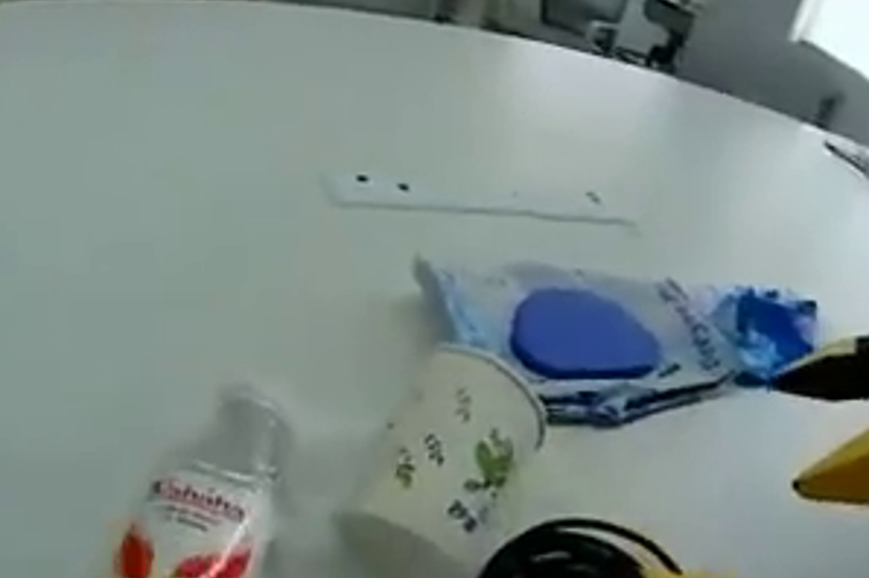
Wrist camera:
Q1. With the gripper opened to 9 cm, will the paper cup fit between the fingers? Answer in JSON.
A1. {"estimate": true}

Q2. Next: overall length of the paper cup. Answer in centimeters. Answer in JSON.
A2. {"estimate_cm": 8.9}

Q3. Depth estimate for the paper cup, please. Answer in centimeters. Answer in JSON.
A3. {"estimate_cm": 22.7}

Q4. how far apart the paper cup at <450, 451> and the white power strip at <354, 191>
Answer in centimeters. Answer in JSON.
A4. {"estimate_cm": 29.0}

